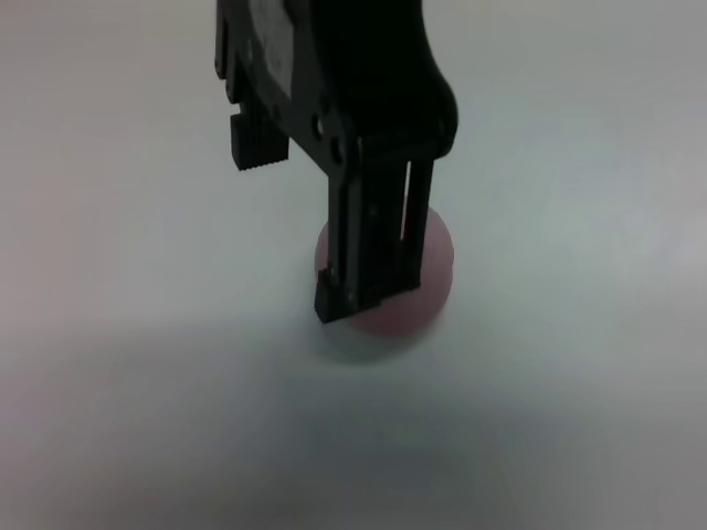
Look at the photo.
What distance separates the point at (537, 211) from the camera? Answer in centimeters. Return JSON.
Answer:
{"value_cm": 36.4}
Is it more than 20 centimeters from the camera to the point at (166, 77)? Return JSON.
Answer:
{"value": true}
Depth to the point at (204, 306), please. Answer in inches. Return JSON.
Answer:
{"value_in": 14.9}
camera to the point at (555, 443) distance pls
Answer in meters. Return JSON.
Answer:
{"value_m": 0.347}
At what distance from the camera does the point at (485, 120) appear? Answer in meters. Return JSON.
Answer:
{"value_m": 0.374}
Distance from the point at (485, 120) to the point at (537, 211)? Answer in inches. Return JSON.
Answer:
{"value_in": 2.3}
